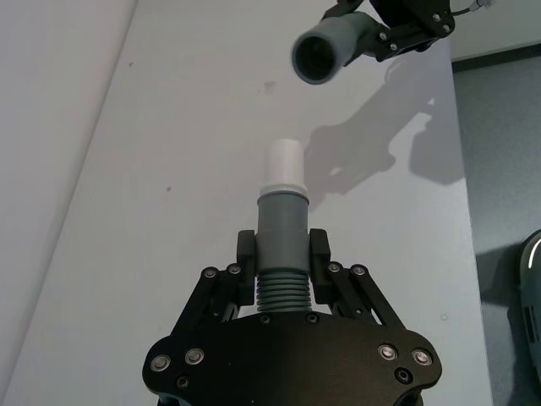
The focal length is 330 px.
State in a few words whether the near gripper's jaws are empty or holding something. Holding a grey tube
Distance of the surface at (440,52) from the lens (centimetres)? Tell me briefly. Approximately 34.6 cm.
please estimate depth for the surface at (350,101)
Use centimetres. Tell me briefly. Maybe 35.1 cm.
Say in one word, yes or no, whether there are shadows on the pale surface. Yes
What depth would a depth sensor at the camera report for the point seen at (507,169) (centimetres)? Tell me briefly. 99.8 cm.
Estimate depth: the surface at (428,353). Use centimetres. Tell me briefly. The depth is 10.2 cm.
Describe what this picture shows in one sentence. A black robot gripper holds a grey tube with a white end above a pale table, while another black gripper at the top holds a second grey tube with an open end.
